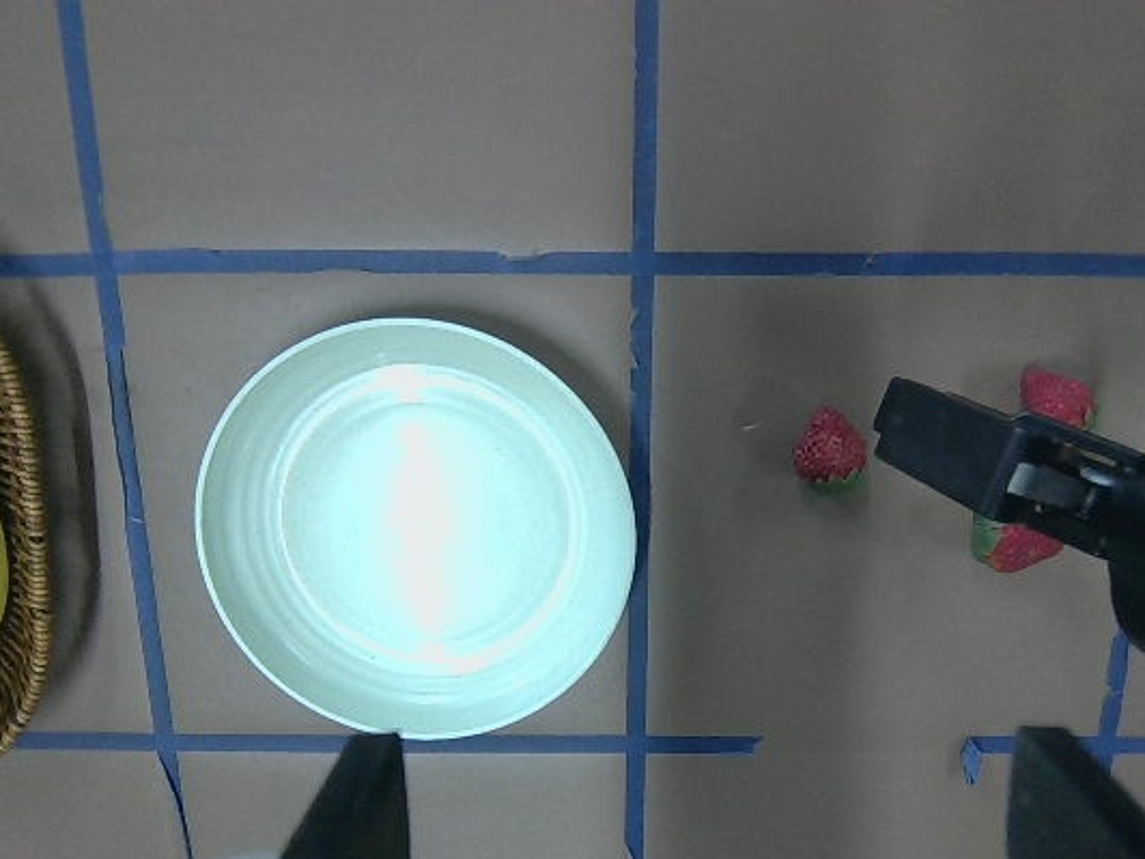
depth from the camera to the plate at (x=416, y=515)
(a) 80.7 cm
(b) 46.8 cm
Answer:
b
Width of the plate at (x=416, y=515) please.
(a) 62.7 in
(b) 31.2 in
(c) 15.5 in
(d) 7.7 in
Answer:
d
